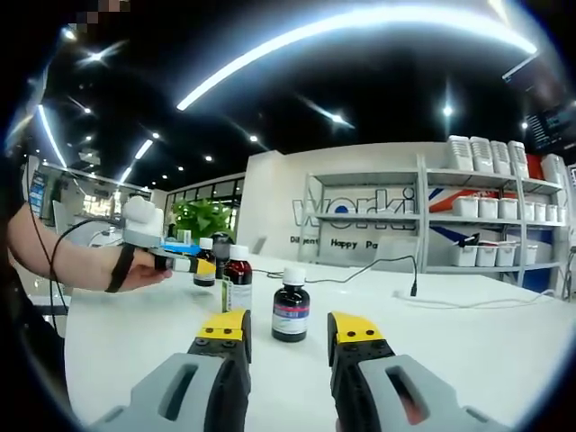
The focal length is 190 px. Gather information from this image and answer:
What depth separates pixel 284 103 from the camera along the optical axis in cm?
248.3

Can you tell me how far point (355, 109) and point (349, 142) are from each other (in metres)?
0.70

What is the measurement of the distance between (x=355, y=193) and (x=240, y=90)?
2.34 metres

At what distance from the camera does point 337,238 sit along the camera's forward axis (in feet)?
9.16

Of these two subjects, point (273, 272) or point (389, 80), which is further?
point (389, 80)

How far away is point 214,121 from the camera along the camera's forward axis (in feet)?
9.55

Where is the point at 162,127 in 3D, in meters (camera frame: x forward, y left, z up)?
(2.875, 2.770, 1.965)

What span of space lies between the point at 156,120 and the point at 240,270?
4.12 metres

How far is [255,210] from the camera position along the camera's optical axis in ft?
11.26

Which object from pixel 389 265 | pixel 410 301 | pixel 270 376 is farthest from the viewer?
pixel 389 265

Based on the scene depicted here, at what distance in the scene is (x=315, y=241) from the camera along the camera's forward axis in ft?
9.53

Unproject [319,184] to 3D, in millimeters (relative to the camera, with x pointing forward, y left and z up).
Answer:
(3029, -377, 611)

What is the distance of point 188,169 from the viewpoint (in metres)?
4.84

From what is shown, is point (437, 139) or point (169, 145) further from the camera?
point (169, 145)

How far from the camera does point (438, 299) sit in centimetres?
36.2

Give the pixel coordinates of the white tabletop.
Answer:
(450, 351)

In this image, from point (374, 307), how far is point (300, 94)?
2.76 m

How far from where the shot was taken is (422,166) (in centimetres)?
178.2
